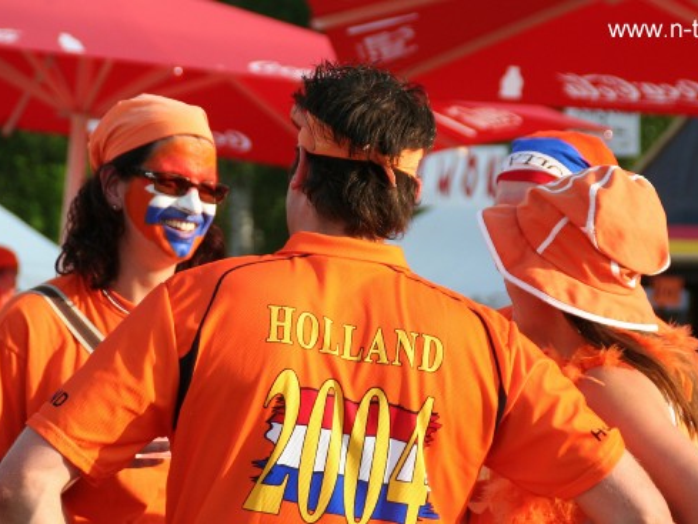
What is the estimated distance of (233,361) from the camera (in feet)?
13.7

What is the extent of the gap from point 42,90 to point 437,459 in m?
11.3

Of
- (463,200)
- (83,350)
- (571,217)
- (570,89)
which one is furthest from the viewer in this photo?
(463,200)

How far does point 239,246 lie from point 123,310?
36.0 meters

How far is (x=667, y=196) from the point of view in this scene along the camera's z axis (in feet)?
91.7

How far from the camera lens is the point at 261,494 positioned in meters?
4.20

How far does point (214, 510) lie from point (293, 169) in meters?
0.69

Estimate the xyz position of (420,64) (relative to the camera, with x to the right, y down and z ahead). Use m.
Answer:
(0.28, -0.77, 10.86)

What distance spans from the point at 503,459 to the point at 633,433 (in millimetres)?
325

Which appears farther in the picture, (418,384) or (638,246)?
(638,246)

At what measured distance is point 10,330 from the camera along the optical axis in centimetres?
579

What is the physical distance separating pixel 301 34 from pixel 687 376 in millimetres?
9355

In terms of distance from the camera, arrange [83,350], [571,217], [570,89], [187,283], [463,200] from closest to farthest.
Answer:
[187,283] → [571,217] → [83,350] → [570,89] → [463,200]

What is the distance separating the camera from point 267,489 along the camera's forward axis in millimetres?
4200

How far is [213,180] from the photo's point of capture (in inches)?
266

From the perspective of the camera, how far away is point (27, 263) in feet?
70.2

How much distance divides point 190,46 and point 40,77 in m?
3.16

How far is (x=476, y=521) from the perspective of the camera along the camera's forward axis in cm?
502

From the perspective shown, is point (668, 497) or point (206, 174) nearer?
point (668, 497)

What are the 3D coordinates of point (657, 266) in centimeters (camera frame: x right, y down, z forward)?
(58, 1, 521)

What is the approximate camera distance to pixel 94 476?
4.20 meters

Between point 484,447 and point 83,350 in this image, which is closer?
point 484,447

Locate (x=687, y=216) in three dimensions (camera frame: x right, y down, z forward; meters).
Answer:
(3.34, -0.45, 27.46)
